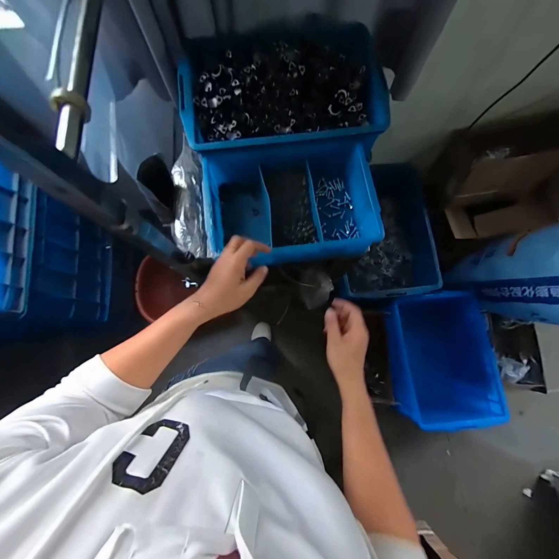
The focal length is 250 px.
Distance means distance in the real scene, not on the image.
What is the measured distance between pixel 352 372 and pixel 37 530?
36.4cm

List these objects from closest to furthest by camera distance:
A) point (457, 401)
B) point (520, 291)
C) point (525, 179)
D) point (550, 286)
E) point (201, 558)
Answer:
point (201, 558), point (550, 286), point (520, 291), point (525, 179), point (457, 401)

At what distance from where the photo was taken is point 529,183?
108.3cm

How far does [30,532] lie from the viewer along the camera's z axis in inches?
5.21

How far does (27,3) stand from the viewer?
576 millimetres

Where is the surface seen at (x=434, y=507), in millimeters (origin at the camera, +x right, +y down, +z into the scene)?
(802, 1179, 1314)

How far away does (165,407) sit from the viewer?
23.7cm

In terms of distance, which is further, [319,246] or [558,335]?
[558,335]

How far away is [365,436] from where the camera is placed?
37.9 cm

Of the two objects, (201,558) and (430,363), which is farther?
(430,363)

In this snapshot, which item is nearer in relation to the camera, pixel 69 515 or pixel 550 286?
pixel 69 515

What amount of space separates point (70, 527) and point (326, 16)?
3.063ft

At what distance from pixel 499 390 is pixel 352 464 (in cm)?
117.2

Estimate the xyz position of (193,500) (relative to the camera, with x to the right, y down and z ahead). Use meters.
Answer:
(-0.058, 0.148, 0.170)

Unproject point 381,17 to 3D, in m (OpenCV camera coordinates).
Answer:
(0.241, -0.618, 0.598)

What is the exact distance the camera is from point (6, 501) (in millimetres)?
142

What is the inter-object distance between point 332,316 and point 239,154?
400 mm

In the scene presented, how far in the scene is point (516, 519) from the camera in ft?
4.579

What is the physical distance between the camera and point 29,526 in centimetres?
13.4

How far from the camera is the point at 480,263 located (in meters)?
1.120

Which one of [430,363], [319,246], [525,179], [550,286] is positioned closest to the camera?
[319,246]

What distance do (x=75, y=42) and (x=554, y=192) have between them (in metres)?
1.553

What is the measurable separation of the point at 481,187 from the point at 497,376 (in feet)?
2.801
